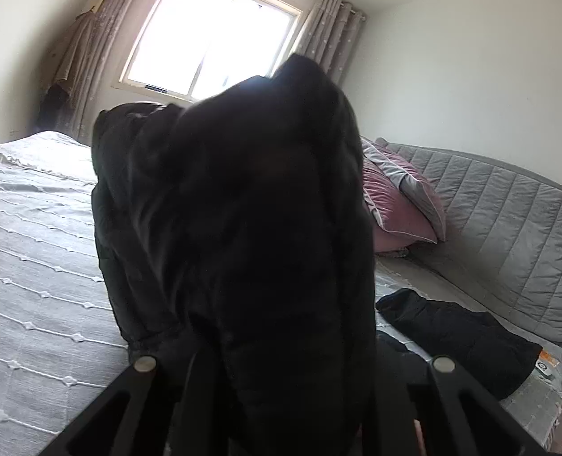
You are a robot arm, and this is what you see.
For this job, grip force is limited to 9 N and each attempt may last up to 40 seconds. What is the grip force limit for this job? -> 9 N
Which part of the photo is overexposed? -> The window at the top is blown out to bright white.
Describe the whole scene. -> A bedroom is seen from a gripper-mounted camera, with a large piece of black fabric filling the middle of the view. Behind it is a bed with a grey quilted cover, pink and grey pillows and a padded grey headboard. A bright window with curtains is in the background, and another dark item lies on the bed at the right.
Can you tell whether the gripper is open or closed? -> Not for certain, because black fabric hides the fingertips.
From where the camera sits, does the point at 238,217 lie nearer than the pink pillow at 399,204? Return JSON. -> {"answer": true}
